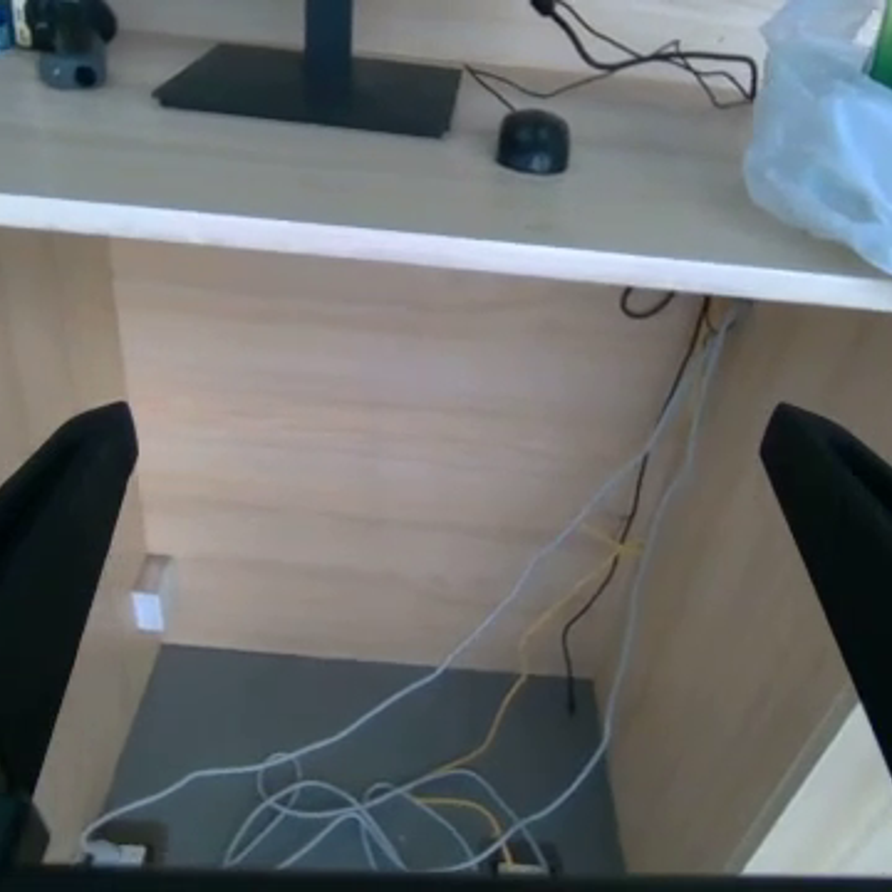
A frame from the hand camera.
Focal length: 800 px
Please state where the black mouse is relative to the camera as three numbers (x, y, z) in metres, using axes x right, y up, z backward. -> (0.094, 0.216, -0.543)
